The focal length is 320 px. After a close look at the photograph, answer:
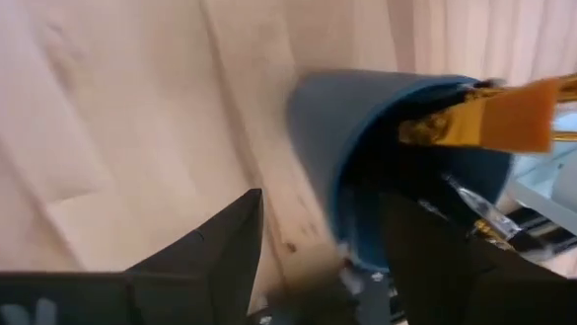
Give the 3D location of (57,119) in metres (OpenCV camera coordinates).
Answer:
(-0.140, -0.026, 0.196)

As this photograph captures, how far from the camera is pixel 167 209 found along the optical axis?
23.6cm

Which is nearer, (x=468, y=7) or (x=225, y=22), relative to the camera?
(x=225, y=22)

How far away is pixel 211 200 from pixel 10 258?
0.14 m

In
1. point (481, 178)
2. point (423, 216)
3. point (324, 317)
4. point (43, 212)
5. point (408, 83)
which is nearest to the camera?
point (423, 216)

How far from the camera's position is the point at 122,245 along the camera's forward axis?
0.24 meters

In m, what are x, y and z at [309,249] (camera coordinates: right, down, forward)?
(0.019, 0.078, 0.284)

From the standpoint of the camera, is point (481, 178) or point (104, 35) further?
point (104, 35)

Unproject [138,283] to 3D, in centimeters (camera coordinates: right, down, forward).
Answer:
(-1.7, 1.4, 3.7)

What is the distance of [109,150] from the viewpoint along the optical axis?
0.21 metres

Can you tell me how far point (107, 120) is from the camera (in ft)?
0.67

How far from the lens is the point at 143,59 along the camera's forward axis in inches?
7.66

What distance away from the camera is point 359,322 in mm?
281

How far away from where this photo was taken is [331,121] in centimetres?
13.5

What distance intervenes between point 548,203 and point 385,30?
21.5 cm

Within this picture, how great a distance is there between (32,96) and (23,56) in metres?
0.02

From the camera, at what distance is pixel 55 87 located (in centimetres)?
18.9

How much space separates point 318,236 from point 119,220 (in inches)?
6.20

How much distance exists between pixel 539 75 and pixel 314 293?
0.925 ft

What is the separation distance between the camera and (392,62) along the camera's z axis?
235 millimetres

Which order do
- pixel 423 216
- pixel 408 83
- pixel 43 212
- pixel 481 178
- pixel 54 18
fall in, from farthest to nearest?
pixel 43 212
pixel 54 18
pixel 481 178
pixel 408 83
pixel 423 216

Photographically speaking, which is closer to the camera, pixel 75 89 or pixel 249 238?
pixel 249 238

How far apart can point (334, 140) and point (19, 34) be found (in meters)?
0.18
